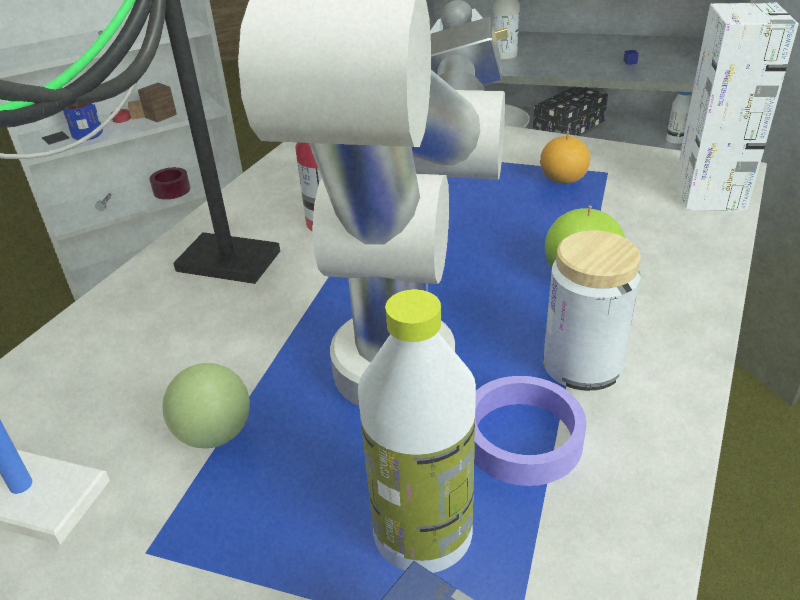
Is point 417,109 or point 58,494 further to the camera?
point 58,494

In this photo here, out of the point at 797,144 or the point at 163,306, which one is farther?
the point at 797,144

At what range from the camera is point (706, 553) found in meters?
1.394

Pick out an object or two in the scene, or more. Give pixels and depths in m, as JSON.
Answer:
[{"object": "ball", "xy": [206, 405], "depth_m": 0.551}, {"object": "jar", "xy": [591, 309], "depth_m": 0.564}]

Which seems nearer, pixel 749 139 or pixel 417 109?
pixel 417 109

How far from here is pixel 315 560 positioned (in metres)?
0.505

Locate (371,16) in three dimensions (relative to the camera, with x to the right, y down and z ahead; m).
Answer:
(-0.014, -0.143, 0.373)

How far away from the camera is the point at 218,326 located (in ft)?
2.349

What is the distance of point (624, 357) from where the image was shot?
0.612 m

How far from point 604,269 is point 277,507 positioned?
299 mm

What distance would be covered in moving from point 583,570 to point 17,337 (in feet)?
6.294

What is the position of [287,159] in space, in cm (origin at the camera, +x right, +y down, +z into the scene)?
(-15.2, -19.0, 99.9)

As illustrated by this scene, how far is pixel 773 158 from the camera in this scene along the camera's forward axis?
60.23 inches

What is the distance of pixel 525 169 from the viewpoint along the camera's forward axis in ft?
3.099

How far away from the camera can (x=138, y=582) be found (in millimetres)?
498

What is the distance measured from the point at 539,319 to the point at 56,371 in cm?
44.9

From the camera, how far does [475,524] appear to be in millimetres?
523

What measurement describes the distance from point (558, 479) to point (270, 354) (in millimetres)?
283
